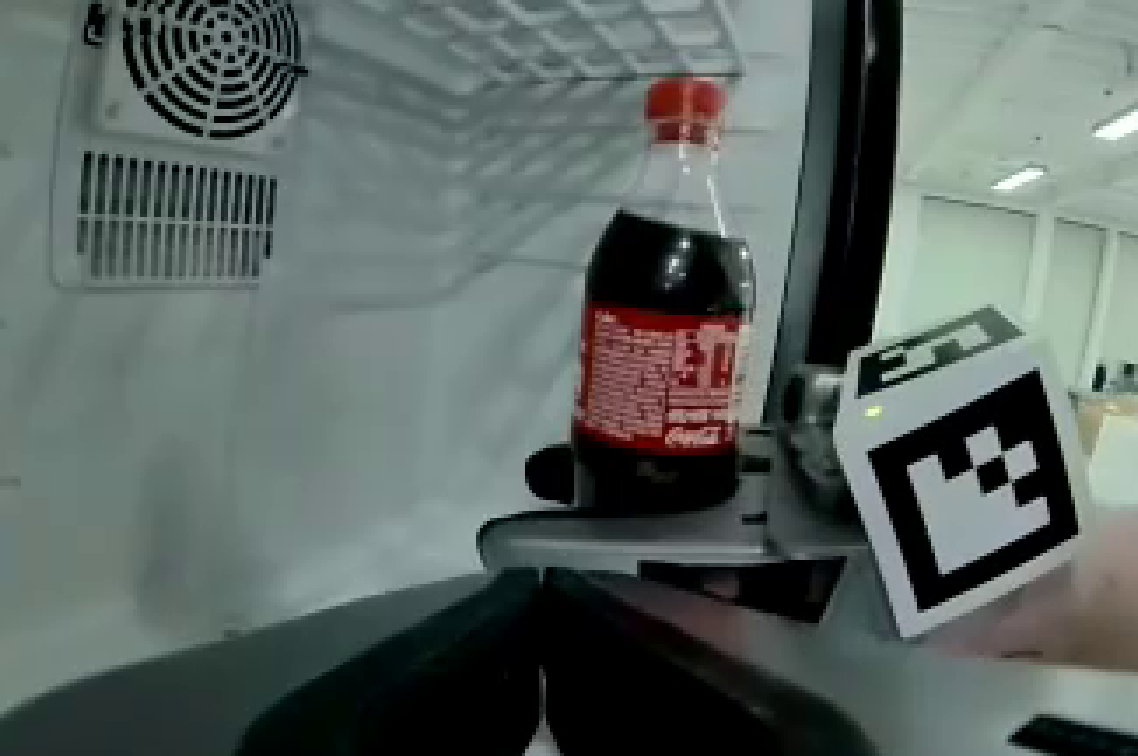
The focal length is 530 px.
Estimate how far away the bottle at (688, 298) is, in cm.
17.0
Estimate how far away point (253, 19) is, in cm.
19.2
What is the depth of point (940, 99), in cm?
320.9
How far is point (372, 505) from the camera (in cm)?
31.2
